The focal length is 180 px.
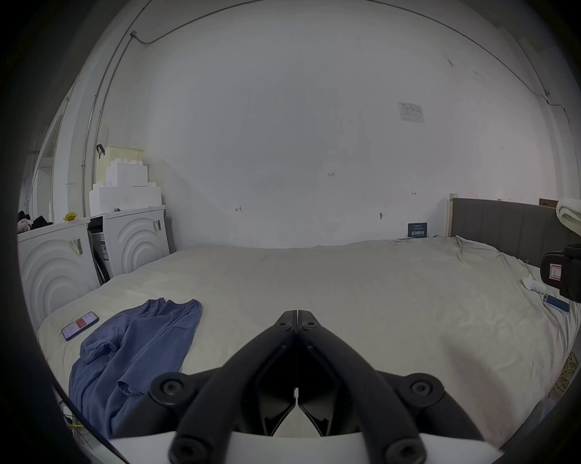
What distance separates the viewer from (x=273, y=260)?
35.82 inches

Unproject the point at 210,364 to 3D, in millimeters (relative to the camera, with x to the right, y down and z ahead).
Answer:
(-162, 262, 276)

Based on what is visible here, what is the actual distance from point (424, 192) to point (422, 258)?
25.15 inches

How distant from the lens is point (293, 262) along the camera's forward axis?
0.860m

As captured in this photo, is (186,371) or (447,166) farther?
(447,166)

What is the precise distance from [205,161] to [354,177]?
3.477ft

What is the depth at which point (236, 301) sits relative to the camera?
0.519 meters

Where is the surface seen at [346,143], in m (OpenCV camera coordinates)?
(0.368, -0.586, 1.074)

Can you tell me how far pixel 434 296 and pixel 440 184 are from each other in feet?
3.521

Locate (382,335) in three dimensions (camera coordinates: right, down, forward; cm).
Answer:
(20.5, 23.3, 33.2)

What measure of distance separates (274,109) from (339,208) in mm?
821

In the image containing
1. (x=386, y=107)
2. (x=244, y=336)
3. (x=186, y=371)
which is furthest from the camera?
(x=386, y=107)

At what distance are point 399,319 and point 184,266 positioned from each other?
921 mm

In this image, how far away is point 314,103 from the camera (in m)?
1.036

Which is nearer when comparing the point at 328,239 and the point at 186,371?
the point at 186,371

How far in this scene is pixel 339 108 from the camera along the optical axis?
1.027 metres

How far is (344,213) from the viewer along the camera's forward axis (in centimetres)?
115.8

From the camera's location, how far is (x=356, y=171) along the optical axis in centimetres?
110.3

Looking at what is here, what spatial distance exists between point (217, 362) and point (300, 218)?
99.5 centimetres

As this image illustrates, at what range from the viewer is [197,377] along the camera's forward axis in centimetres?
5.2

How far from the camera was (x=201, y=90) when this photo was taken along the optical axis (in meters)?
1.078

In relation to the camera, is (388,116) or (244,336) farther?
(388,116)

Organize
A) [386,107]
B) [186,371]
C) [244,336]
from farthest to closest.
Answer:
1. [386,107]
2. [244,336]
3. [186,371]
